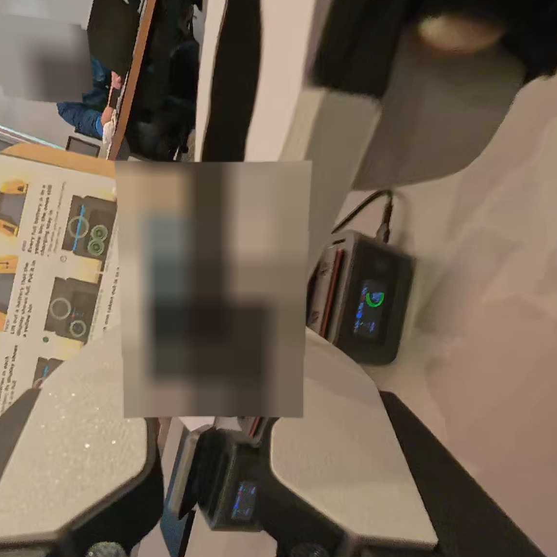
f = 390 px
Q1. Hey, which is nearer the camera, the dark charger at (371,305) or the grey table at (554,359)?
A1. The grey table

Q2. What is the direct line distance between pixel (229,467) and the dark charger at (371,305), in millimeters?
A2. About 163 millimeters

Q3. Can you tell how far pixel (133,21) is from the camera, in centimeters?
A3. About 192.6 centimeters

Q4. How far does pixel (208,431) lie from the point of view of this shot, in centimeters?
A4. About 30.6 centimeters

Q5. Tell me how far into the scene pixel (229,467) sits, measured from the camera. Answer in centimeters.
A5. About 28.1 centimeters

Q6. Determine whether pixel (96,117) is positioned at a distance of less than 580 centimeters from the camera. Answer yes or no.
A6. Yes

